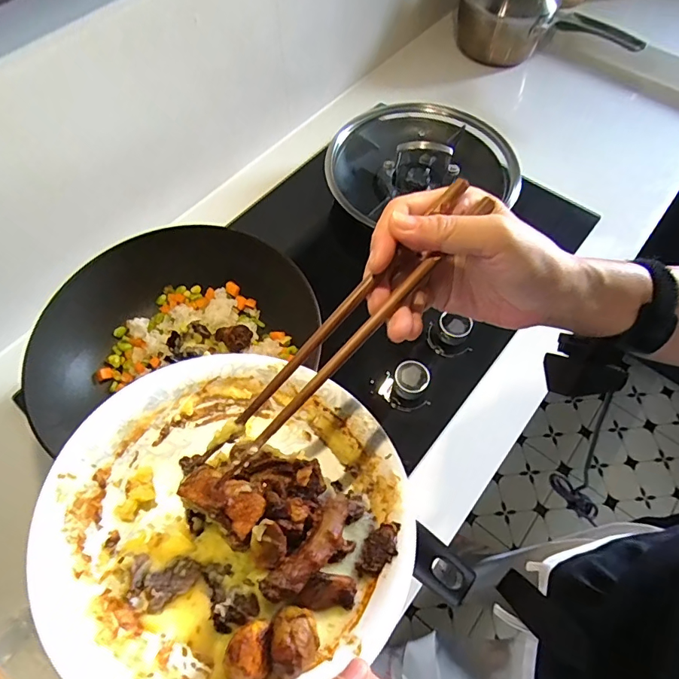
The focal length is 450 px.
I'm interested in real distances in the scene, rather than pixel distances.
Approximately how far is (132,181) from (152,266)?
19.2 cm

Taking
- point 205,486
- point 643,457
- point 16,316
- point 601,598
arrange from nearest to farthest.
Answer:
1. point 205,486
2. point 601,598
3. point 16,316
4. point 643,457

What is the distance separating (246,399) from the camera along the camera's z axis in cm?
31.3

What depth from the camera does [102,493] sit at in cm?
25.4

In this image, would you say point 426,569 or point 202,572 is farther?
point 426,569

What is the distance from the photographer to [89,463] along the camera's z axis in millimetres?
252

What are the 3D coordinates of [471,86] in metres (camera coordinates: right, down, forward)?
(0.284, -0.542, 0.967)

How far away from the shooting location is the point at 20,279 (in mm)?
589

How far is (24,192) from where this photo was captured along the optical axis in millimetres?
537

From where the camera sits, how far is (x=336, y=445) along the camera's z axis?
306 mm

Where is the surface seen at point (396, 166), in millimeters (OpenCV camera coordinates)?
(87, -264, 688)

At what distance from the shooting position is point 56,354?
468 mm

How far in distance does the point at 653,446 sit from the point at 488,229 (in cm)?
163.8

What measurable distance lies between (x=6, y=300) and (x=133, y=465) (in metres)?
0.461

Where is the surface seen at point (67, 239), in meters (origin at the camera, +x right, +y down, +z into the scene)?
(-0.366, -0.134, 0.606)

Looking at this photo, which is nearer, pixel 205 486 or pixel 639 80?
pixel 205 486

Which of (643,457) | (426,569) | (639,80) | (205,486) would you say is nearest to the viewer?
(205,486)

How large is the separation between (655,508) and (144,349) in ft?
5.198

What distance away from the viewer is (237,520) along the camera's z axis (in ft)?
0.786

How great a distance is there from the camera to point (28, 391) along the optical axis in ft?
1.394

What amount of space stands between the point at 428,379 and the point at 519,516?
105.4cm

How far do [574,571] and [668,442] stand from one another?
4.658 ft

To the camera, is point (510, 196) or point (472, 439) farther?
point (510, 196)
